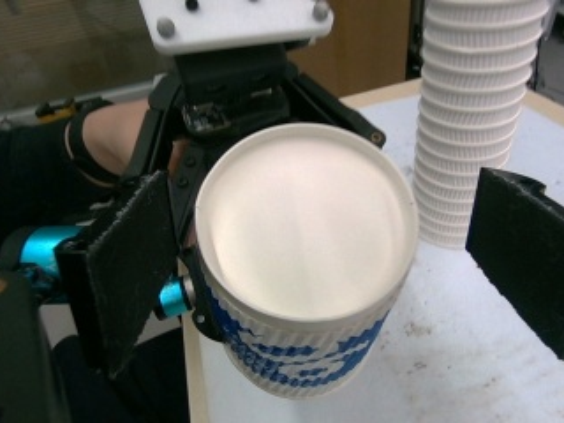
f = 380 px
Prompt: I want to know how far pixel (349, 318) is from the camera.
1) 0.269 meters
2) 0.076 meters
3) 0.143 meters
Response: 2)

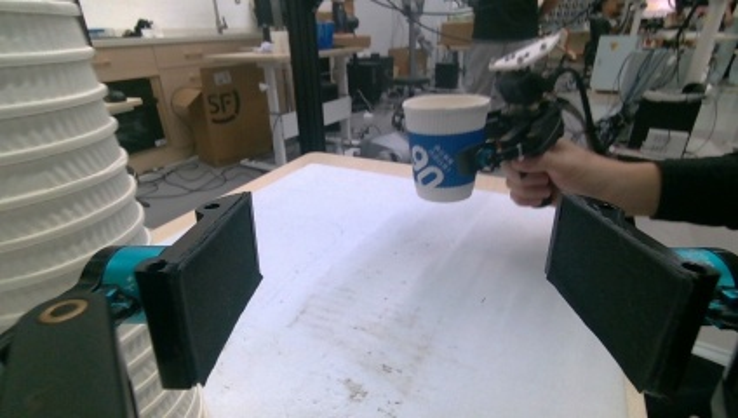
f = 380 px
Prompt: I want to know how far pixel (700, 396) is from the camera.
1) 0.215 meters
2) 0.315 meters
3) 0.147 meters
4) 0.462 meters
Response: 2)

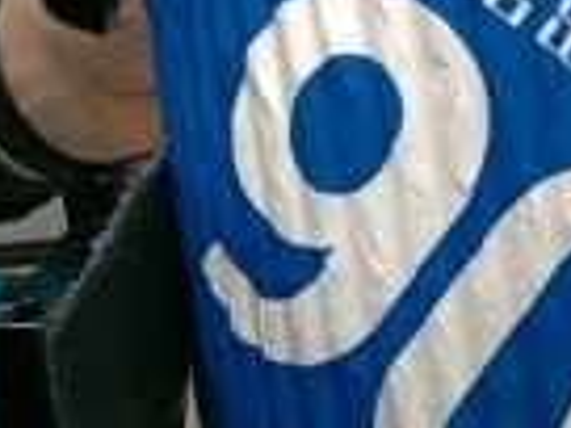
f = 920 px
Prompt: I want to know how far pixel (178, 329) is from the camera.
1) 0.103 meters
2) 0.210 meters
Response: 1)

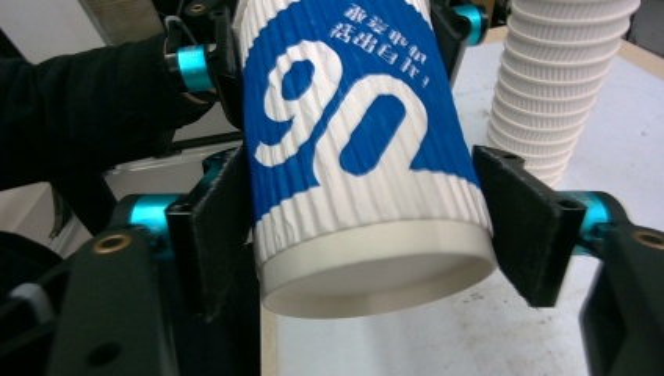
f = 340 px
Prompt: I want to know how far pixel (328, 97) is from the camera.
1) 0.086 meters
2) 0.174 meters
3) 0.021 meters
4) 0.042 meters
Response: 1)

